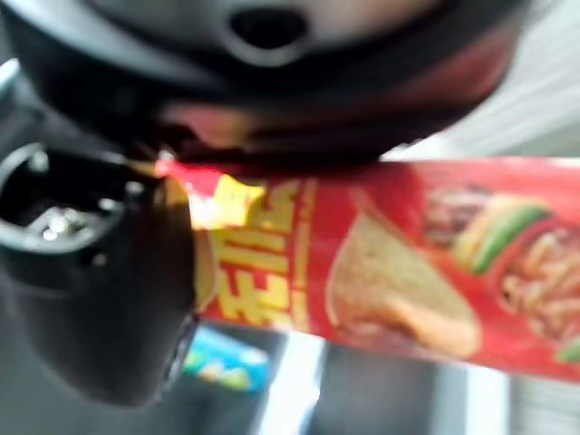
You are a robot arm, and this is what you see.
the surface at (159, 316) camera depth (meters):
0.077
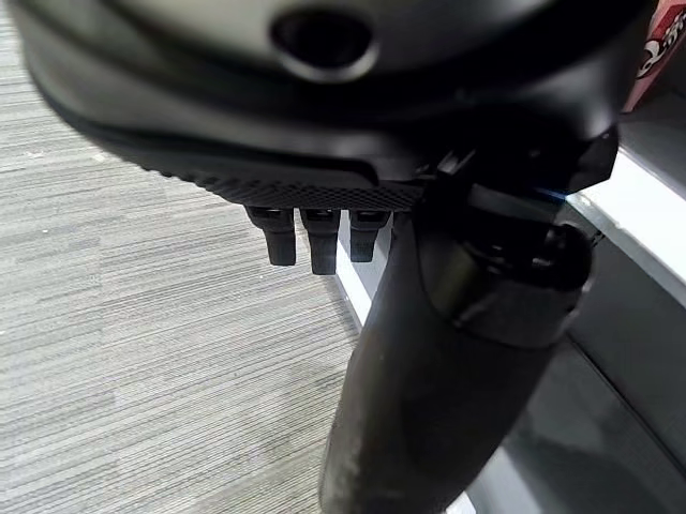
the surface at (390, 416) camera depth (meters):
0.075
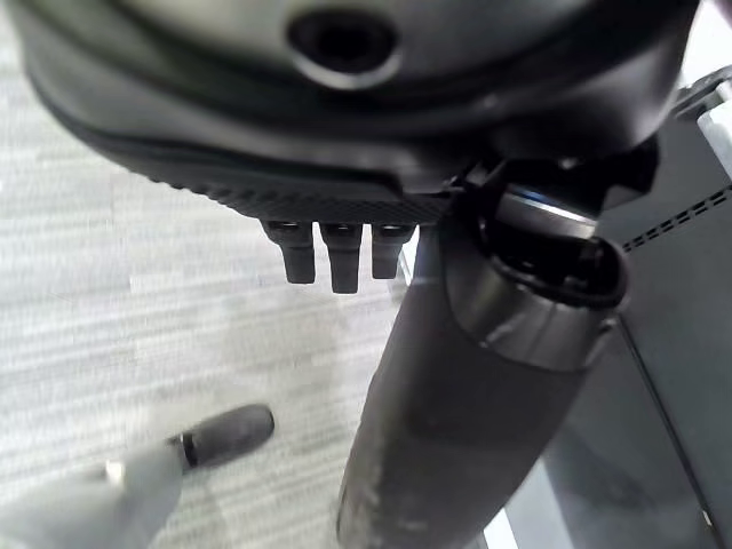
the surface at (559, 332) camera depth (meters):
0.057
